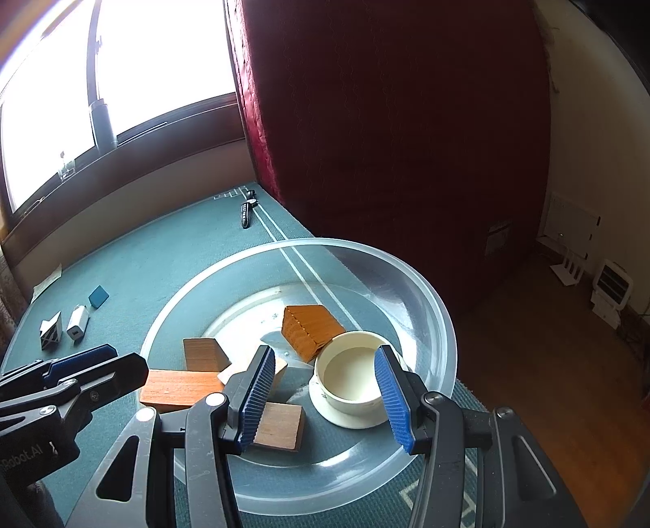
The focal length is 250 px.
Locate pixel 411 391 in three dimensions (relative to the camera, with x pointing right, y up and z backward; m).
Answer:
(0.031, -0.038, -0.081)

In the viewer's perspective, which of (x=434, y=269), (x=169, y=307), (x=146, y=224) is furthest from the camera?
(x=434, y=269)

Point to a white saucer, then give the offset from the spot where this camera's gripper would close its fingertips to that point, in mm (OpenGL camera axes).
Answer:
(349, 418), offset (12, -41, -3)

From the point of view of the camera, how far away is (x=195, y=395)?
0.13m

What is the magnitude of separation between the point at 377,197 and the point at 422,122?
0.23 m

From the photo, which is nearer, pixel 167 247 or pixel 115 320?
pixel 115 320

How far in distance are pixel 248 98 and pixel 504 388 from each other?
1.20 metres

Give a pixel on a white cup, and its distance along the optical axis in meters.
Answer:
(354, 374), 0.149 meters

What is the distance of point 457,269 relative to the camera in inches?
32.51

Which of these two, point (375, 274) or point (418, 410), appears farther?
point (375, 274)

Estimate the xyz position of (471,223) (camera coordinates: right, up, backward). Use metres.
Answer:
(0.505, 0.218, -0.750)

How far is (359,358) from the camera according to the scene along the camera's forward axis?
0.514 feet

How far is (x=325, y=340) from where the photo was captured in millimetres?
147

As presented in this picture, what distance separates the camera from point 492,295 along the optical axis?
1.10 metres

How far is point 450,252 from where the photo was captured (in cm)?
75.4

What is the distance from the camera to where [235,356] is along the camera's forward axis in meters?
0.18

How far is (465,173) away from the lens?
62.3cm

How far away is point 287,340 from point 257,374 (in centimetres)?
7.7

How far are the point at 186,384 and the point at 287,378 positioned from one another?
70mm
